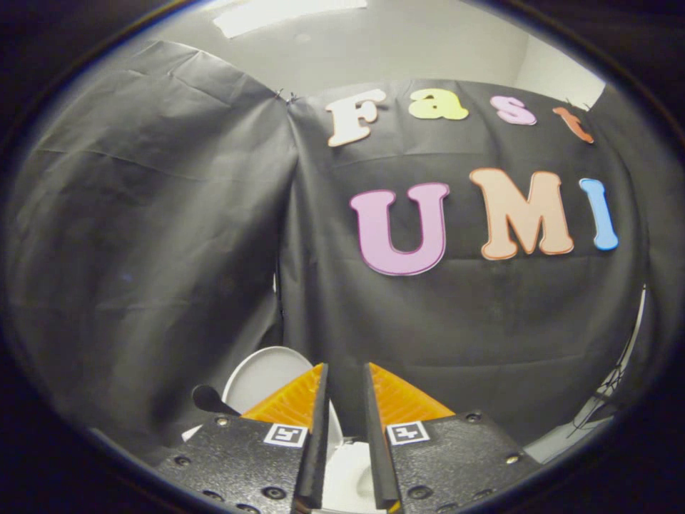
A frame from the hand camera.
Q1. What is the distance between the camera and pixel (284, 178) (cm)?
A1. approximately 78.8 cm

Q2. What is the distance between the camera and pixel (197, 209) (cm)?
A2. approximately 52.6 cm

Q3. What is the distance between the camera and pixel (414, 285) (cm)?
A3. approximately 64.3 cm

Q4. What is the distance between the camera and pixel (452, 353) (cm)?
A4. approximately 55.7 cm

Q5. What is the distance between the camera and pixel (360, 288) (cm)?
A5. approximately 70.5 cm

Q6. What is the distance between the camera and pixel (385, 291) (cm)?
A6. approximately 67.3 cm

